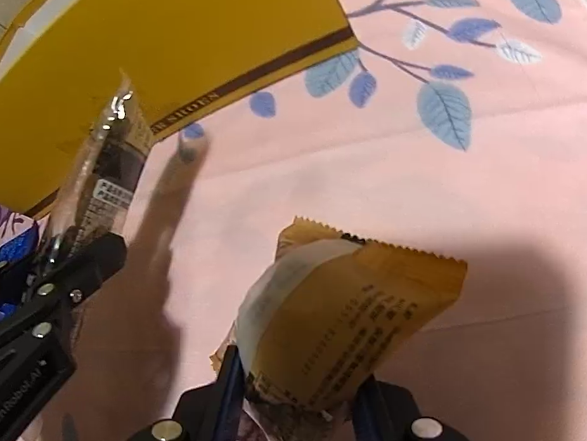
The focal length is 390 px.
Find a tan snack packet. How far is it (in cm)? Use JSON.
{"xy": [353, 325], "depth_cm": 8.6}
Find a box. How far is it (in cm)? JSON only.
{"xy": [175, 27], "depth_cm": 17.1}
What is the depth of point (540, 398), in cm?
11.8
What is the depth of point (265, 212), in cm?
19.7
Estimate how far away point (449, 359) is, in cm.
13.9
